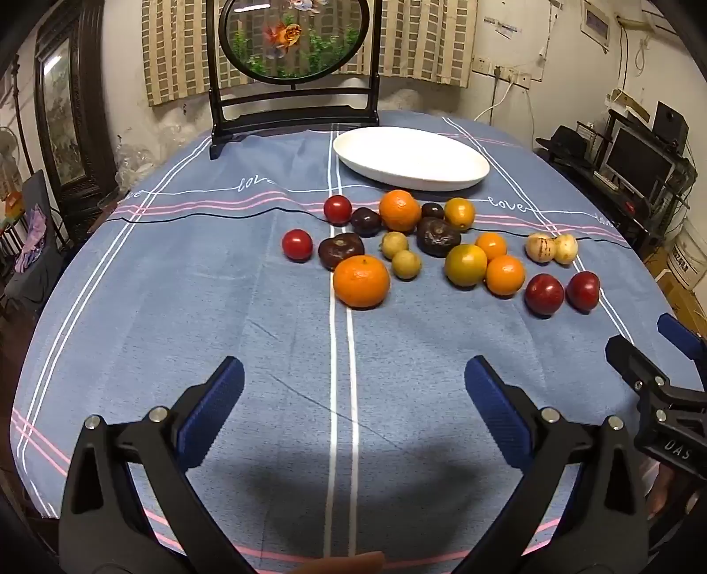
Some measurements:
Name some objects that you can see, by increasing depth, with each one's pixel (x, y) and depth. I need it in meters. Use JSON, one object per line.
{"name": "red cherry tomato", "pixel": [544, 295], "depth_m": 0.197}
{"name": "small yellow-green fruit", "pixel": [406, 264], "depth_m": 0.230}
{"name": "red cherry tomato", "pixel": [297, 244], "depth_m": 0.243}
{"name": "small yellow-green fruit", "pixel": [392, 243], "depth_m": 0.247}
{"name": "red cherry tomato", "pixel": [337, 209], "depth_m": 0.283}
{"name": "white oval plate", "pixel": [402, 157], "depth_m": 0.431}

